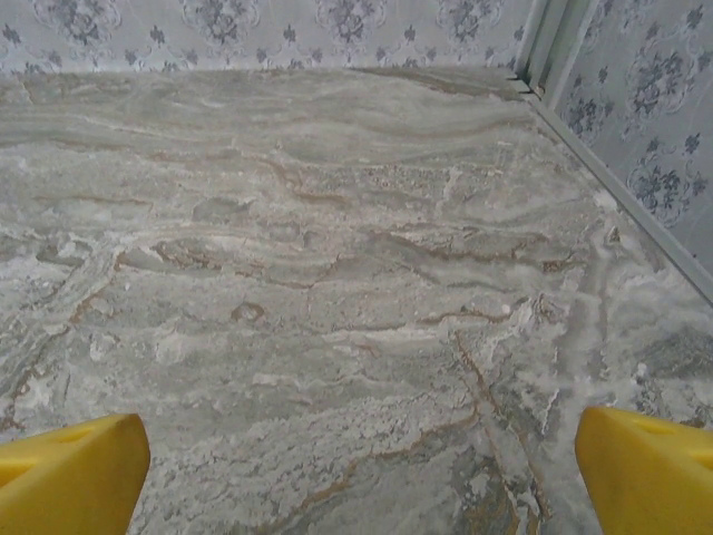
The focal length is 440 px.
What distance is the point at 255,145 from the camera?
0.30 m

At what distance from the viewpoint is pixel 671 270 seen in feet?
0.78

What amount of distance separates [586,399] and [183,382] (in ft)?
0.55

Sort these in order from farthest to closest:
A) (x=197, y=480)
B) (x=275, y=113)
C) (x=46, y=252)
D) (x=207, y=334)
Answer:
(x=275, y=113), (x=46, y=252), (x=207, y=334), (x=197, y=480)

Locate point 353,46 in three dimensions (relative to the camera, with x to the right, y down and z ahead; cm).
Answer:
(-0.4, -21.5, 41.9)

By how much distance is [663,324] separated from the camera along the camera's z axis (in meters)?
0.21

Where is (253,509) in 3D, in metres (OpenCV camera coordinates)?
(-0.036, 0.082, 0.147)

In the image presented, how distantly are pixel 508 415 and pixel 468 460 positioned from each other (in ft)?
0.09

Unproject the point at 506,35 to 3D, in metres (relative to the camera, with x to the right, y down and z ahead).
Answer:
(0.151, -0.236, 0.438)

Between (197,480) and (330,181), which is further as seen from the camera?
(330,181)

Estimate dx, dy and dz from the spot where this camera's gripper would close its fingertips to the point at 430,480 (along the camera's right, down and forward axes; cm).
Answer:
(2.5, 4.2, 6.3)

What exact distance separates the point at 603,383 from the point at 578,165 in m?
0.18

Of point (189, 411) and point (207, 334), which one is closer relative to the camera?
point (189, 411)

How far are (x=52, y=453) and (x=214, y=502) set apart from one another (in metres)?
0.09

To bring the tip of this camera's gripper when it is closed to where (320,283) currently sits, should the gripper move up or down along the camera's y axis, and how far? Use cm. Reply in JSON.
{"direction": "up", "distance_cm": 2.8}

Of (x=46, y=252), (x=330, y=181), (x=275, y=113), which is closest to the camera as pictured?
(x=46, y=252)

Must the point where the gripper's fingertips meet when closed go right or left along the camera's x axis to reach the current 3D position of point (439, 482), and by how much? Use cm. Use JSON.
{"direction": "right", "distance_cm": 2.8}

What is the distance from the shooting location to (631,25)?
359mm

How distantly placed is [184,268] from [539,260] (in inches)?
7.40

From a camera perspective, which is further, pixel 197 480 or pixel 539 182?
pixel 539 182

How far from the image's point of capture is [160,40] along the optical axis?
38.4cm

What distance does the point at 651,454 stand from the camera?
0.07 metres

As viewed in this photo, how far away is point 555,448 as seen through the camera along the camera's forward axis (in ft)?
0.55

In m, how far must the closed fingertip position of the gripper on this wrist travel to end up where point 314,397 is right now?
0.09

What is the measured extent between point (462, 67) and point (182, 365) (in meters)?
0.37

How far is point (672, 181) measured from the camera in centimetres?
33.2

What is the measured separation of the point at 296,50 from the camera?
0.41 m
